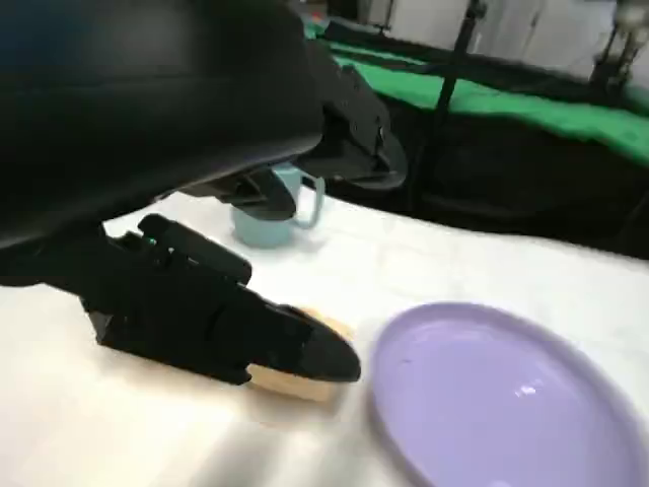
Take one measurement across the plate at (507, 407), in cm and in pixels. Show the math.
Actual size ≈ 19.3 cm
Edge pixels: (369, 394), (621, 394)
Size in the image = 621 - 369 = 252 px
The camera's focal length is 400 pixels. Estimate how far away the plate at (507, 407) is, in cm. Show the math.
Depth = focal length · actual size / size in the image = 400 · 19.3 / 252 = 30.6 cm
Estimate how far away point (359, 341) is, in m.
0.358
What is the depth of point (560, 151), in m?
0.769
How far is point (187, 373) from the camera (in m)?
0.304
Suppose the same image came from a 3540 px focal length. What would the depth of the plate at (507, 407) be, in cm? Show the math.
Depth = focal length · actual size / size in the image = 3540 · 19.3 / 252 = 271.1 cm
